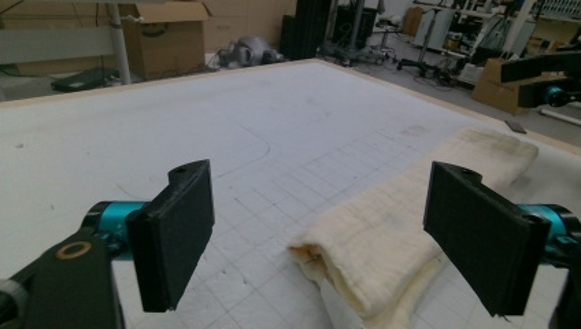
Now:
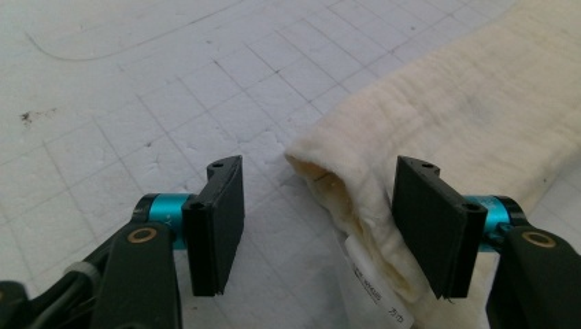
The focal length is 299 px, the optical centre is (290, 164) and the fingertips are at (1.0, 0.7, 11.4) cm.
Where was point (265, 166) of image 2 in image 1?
[272, 259]
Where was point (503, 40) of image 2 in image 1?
[404, 183]
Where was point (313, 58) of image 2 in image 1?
[295, 196]
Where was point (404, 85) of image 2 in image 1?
[351, 208]
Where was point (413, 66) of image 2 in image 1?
[354, 198]
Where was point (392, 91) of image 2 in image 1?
[344, 210]
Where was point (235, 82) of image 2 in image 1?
[249, 211]
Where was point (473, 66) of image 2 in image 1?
[388, 197]
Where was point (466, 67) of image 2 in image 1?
[385, 198]
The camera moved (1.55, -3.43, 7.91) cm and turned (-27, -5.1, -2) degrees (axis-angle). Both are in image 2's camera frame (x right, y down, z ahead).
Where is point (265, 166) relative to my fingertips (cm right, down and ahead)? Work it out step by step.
Match in image 1: (272, 259)
Lens distortion: small
With the camera's turn undone = (272, 259) rotated by (27, 5.1, 2) degrees = (299, 114)
Disparity in y = 114 - 166 = -52 px
Pixels from centre = 114 - 164 = -50 px
Depth = (focal length * move down - pixels from centre * move ahead) / disparity = (299 * (-3.43) - (-50) * 7.91) / (-52) = (-1025.57 - (-395.5)) / (-52) = -630.07 / (-52) = 12.1 cm
Right of the camera = (x - centre x) * depth / focal length = (265 - 290) * 12.1 / 299 = -1.0 cm
Down from the camera = (y - centre y) * depth / focal length = (166 - 164) * 12.1 / 299 = 0.1 cm
Offset = (right, down, depth) - fingertips = (-1.0, 0.1, 12.1) - (1.0, 0.7, 11.4) = (-2.0, -0.6, 0.7) cm
Between the fingers? maybe
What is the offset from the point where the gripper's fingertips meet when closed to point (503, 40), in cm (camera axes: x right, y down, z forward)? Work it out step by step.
Match in image 1: (404, 183)
Lens distortion: small
With the camera's turn undone = (404, 183) rotated by (27, 5.1, 2) degrees = (449, 38)
Disparity in x = 449 - 503 = -54 px
Pixels from centre = 449 - 290 = 159 px
Depth = (focal length * move right - pixels from centre * move ahead) / disparity = (299 * 1.55 - 159 * 7.91) / (-54) = (463.45 - 1257.69) / (-54) = -794.24 / (-54) = 14.7 cm
Right of the camera ≈ 10.6 cm
Down from the camera ≈ -6.2 cm
Offset = (right, down, depth) - fingertips = (10.6, -6.2, 14.7) - (1.0, 0.7, 11.4) = (9.6, -6.9, 3.3) cm
Between the fingers? no
